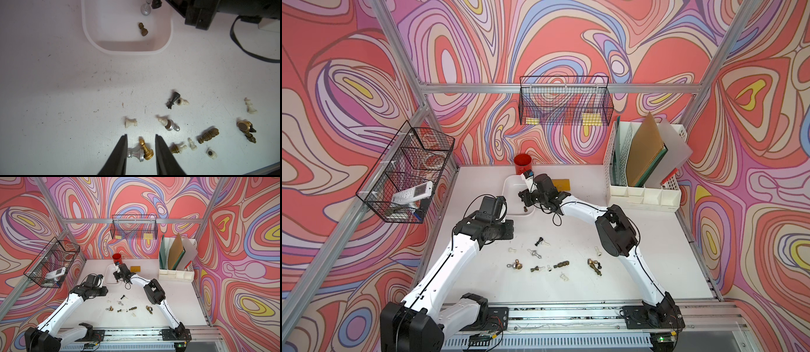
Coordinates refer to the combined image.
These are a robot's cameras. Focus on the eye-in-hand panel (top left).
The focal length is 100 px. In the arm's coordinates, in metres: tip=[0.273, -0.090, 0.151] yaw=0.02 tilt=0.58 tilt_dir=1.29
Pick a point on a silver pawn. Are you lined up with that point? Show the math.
Silver pawn: pixel (135, 153)
Spot straight below the gripper: (129, 113)
Gap right in the picture ≈ 0.014 m
Gap up in the picture ≈ -0.084 m
Picture right, in the arm's axes = (cos(yaw), sin(yaw)) = (cos(0.02), sin(0.02)) = (1.000, 0.020)
Picture up, in the arm's axes = (-sin(yaw), cos(yaw)) = (-0.020, 1.000)
Move = gap right × picture right + gap up × picture up = 0.014 × (1.000, 0.020) + (-0.084) × (-0.020, 1.000) = (0.016, -0.084) m
Goal = tip + move = (0.273, -0.090) + (0.016, -0.084) = (0.289, -0.174) m
Length of the move = √(0.016² + (-0.084)²) = 0.086 m
Lined up (within 0.02 m)? 0.086 ≥ 0.02, so no
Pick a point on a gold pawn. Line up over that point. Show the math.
Gold pawn: pixel (146, 149)
Spot straight below the gripper: (129, 113)
Gap right in the picture ≈ 0.038 m
Gap up in the picture ≈ -0.076 m
Picture right, in the arm's axes = (cos(yaw), sin(yaw)) = (cos(0.02), sin(0.02)) = (1.000, 0.020)
Picture up, in the arm's axes = (-sin(yaw), cos(yaw)) = (-0.020, 1.000)
Move = gap right × picture right + gap up × picture up = 0.038 × (1.000, 0.020) + (-0.076) × (-0.020, 1.000) = (0.040, -0.075) m
Goal = tip + move = (0.273, -0.090) + (0.040, -0.075) = (0.313, -0.165) m
Length of the move = √(0.040² + (-0.075)²) = 0.085 m
Lined up to begin with (within 0.02 m)? 0.085 ≥ 0.02, so no
